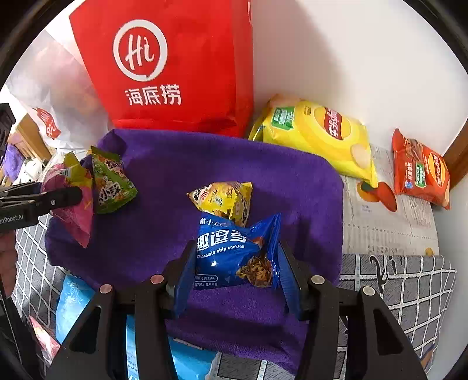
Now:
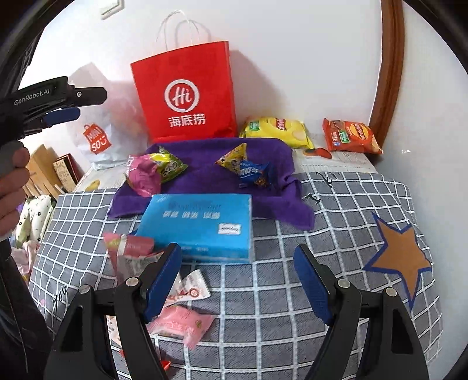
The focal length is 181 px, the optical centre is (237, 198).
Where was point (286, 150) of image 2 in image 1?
[335, 197]
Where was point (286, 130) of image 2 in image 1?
[341, 141]
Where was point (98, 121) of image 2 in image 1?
[41, 104]
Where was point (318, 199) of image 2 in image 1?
hidden
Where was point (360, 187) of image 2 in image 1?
[415, 288]
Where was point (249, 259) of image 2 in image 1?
out of view
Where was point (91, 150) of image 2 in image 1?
[47, 135]
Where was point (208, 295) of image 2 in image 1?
out of view
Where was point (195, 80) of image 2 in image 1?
[160, 20]
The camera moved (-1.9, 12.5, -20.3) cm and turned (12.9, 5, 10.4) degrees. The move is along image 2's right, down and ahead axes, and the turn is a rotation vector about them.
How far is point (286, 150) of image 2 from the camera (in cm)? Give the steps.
In image 1: (335, 197)
Lens distortion: too large to triangulate
Depth by eye ≈ 37.3 cm
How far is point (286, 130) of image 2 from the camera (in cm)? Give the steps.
In image 1: (341, 141)
Lens distortion: too large to triangulate
Depth by eye ≈ 42.9 cm
